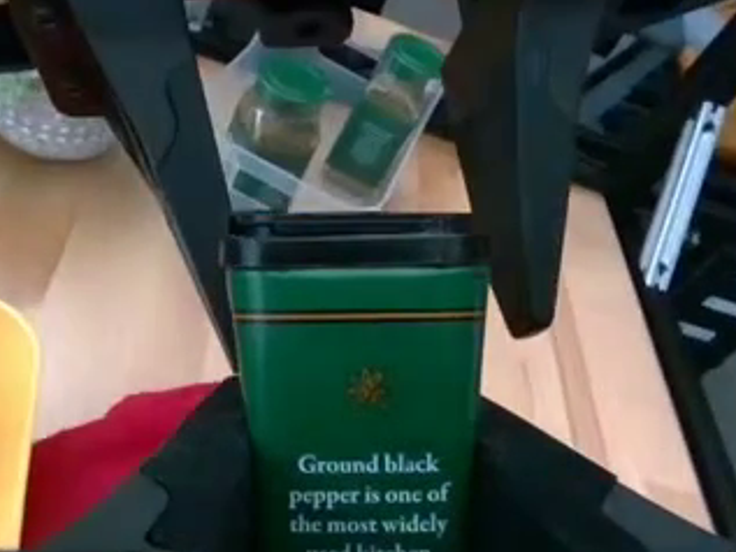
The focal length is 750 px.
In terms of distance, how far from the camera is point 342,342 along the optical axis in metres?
0.08

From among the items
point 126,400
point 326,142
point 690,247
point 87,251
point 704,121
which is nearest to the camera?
point 126,400

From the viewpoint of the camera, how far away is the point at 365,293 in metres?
0.08

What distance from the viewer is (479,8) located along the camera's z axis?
155 mm

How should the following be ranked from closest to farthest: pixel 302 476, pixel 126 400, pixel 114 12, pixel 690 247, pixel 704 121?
1. pixel 302 476
2. pixel 114 12
3. pixel 126 400
4. pixel 704 121
5. pixel 690 247

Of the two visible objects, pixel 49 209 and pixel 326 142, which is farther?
pixel 326 142

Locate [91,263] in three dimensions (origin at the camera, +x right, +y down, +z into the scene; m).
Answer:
(-0.160, -0.008, 0.416)

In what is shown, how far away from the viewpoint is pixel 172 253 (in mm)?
446

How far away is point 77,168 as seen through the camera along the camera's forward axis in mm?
459

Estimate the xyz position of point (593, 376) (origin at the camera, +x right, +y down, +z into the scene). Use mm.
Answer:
(149, 69, 534)

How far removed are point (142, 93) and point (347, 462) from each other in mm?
73

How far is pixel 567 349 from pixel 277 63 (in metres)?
0.28

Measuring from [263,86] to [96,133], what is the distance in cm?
10.9

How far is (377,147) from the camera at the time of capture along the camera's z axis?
519 mm

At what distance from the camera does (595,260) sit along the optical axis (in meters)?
0.63

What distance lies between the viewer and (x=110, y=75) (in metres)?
0.12

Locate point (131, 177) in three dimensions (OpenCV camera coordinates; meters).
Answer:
(-0.155, -0.064, 0.474)

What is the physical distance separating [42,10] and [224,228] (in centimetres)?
5.0

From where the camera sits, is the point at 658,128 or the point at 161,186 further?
the point at 658,128

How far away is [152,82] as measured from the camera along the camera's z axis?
0.12 meters

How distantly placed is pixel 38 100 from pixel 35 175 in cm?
5.7

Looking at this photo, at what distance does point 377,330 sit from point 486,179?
7.3 centimetres

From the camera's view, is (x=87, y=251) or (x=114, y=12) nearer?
(x=114, y=12)
